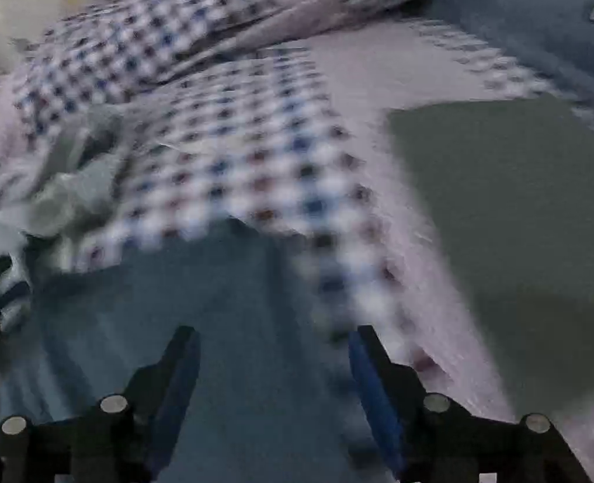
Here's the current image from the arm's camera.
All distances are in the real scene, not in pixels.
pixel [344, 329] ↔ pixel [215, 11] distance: 65 cm
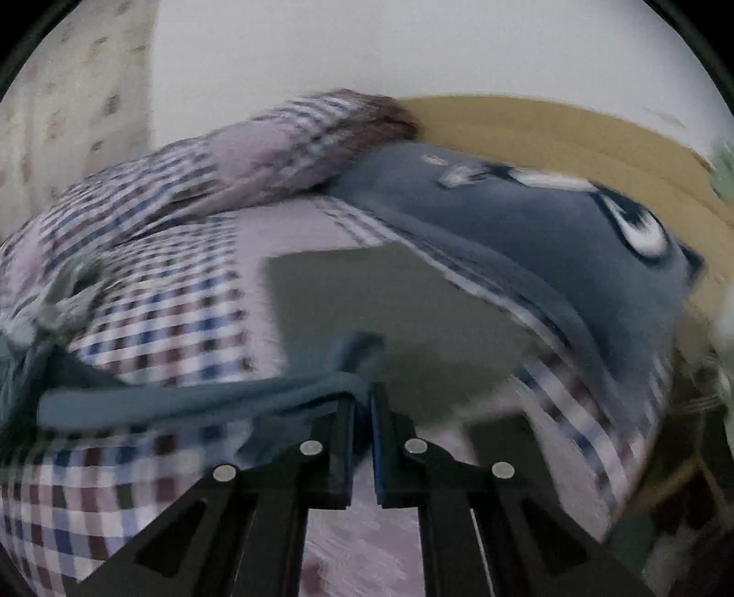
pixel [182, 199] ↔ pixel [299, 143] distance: 37 cm
